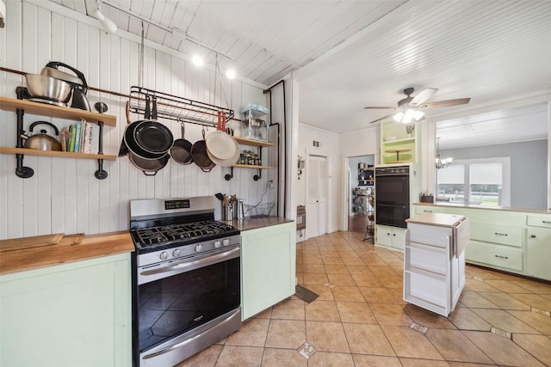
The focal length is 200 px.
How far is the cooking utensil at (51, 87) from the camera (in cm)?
132.5
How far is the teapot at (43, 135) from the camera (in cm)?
137.6
